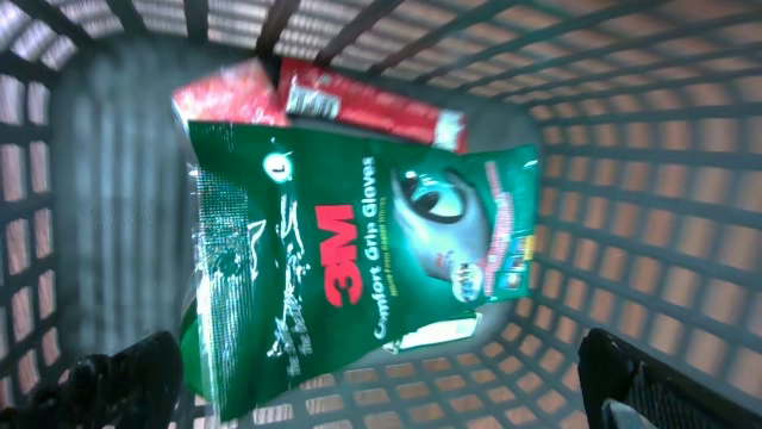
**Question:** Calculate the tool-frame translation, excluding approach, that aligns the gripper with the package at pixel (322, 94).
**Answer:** left by 0.039m and up by 0.032m

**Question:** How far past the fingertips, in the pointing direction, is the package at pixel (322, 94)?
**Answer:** approximately 0.192m

